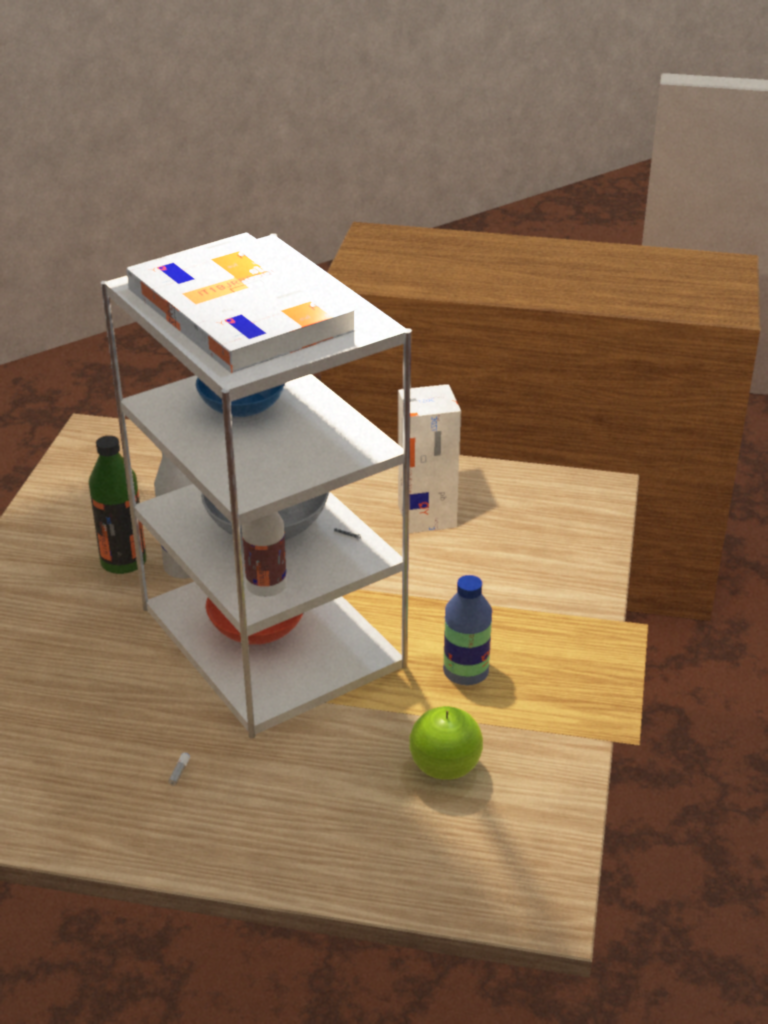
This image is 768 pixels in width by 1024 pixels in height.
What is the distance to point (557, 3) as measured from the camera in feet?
15.541

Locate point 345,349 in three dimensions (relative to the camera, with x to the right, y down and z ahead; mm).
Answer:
(-40, -168, 1490)

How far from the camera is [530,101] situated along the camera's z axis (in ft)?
15.994

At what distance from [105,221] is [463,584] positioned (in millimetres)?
2730

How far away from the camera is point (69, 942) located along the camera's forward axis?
2.522m

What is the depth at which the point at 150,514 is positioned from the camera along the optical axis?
1.779 m

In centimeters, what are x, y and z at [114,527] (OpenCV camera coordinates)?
(-35.7, 2.1, 190.8)

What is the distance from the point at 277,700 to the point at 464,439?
4.645 ft

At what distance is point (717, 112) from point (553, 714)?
230.3 cm

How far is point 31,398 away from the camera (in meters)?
3.995

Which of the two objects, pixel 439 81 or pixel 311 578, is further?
pixel 439 81

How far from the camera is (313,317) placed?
1.492m

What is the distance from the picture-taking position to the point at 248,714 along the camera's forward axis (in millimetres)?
1678

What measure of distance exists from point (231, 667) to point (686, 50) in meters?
4.106

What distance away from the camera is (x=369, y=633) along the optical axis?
72.11 inches

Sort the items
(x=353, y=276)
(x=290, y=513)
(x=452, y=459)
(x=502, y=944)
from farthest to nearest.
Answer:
(x=353, y=276) > (x=452, y=459) > (x=290, y=513) > (x=502, y=944)

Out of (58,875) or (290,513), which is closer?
(58,875)
